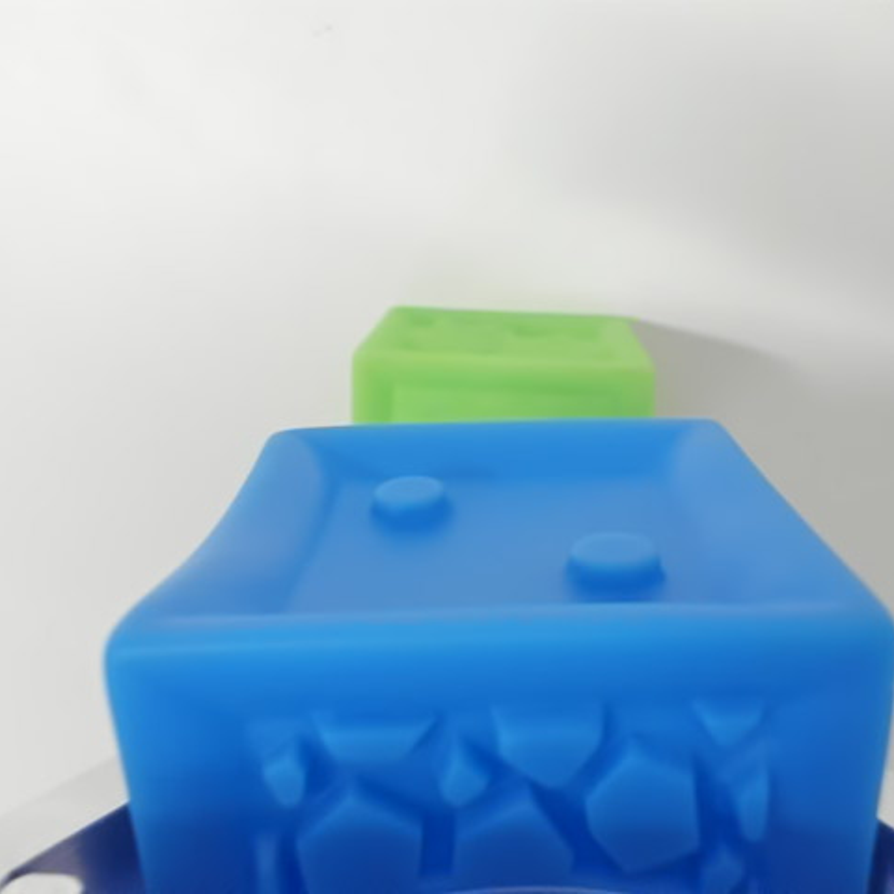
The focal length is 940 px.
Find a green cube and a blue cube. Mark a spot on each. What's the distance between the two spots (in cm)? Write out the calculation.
Green cube: at (431, 364), depth ≈ 16.6 cm
Blue cube: at (492, 652), depth ≈ 6.8 cm
Difference across the image ≈ 3.3 cm
Depth difference = 16.6 − 6.8 = 9.8 cm
Distance = √(difference across the image² + depth difference²) = √(3.3² + 9.8²) = 10.3 cm
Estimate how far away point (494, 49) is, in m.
0.198
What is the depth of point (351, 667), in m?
0.068
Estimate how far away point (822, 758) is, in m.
0.073
